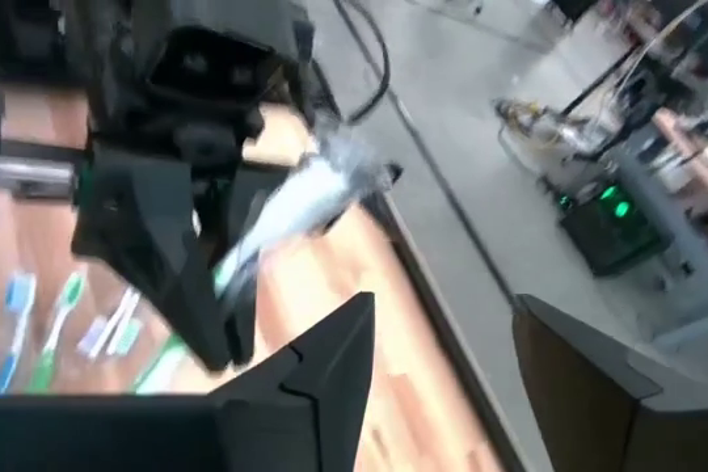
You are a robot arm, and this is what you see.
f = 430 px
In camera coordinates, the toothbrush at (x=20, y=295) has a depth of 13.3 inches.
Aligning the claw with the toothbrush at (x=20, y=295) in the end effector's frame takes 12.6 inches left and 4.2 inches down.
